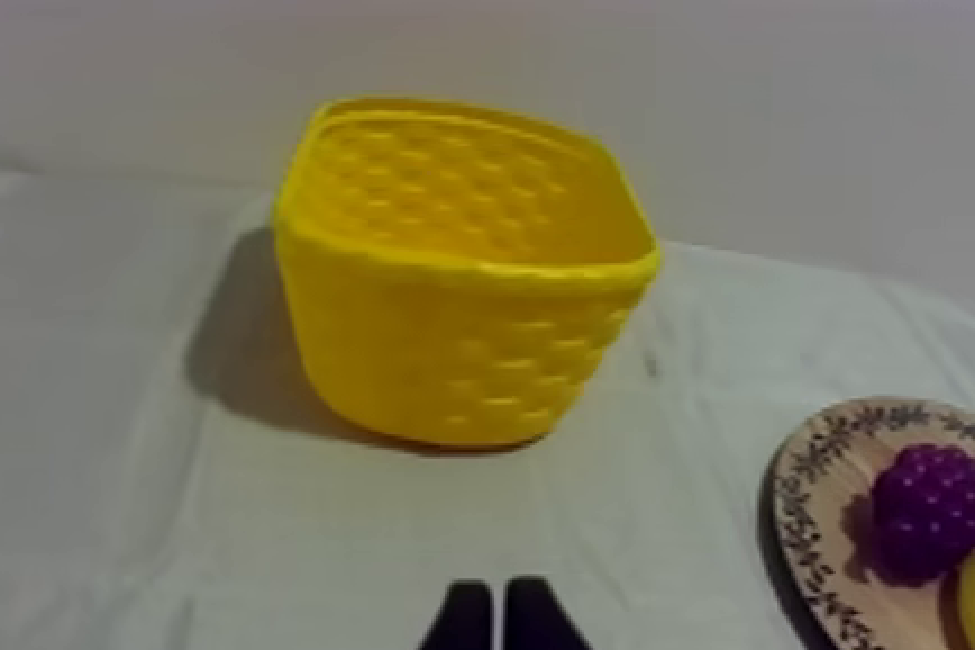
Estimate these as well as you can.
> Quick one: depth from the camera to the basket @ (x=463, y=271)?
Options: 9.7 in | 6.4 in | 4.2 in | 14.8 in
14.8 in
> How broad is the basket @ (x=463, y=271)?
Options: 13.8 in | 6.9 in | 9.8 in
6.9 in
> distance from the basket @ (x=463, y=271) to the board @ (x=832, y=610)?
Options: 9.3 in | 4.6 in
9.3 in
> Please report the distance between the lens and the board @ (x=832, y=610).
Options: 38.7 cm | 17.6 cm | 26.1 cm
38.7 cm
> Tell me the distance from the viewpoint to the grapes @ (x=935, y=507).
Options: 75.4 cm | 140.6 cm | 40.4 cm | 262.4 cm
40.4 cm
